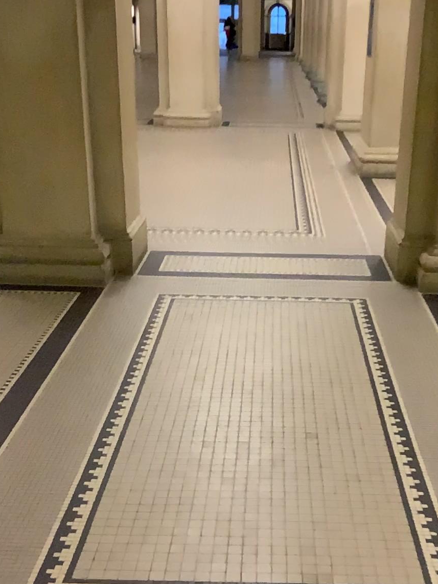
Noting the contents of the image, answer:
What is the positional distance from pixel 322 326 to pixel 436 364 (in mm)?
694

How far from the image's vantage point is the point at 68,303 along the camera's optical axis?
463 centimetres

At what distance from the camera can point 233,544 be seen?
2.45 m

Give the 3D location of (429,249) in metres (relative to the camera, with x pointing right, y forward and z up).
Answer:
(1.27, 4.90, 0.26)

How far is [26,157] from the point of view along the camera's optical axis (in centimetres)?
486

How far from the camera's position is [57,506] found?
2658mm

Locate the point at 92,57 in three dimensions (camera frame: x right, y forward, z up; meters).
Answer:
(-0.74, 4.86, 1.36)

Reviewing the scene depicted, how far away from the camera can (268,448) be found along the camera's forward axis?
3025 millimetres

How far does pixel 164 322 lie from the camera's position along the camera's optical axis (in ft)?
14.1

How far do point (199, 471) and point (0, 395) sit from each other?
1.06 meters

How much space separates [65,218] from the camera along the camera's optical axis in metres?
5.03

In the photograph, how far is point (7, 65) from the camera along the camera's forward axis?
15.4 ft

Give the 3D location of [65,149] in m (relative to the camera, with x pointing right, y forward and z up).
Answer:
(-0.91, 4.93, 0.84)

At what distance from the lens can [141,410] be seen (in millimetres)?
3333
